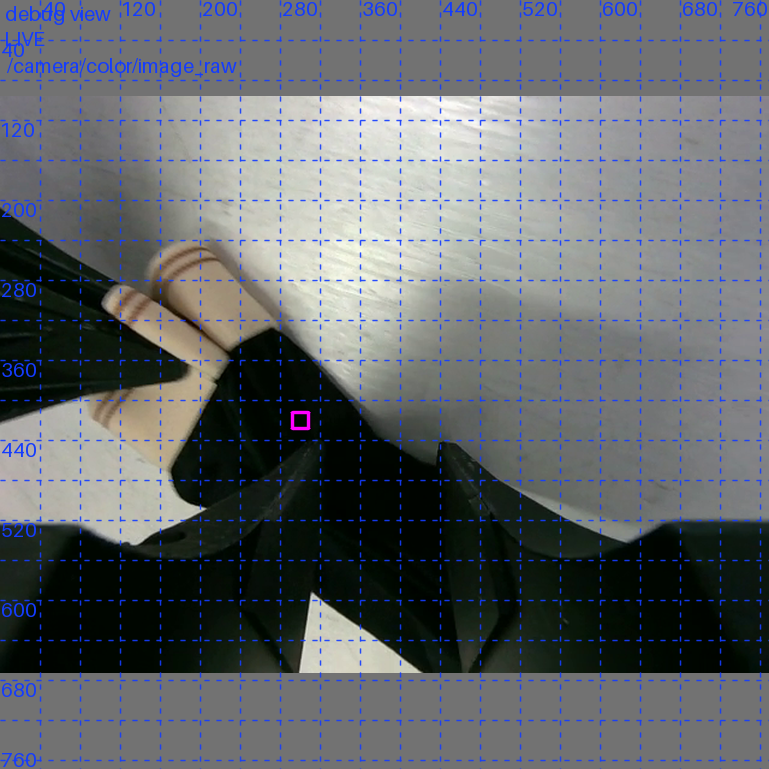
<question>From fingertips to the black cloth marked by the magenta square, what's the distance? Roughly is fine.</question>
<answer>About 1 inch.</answer>
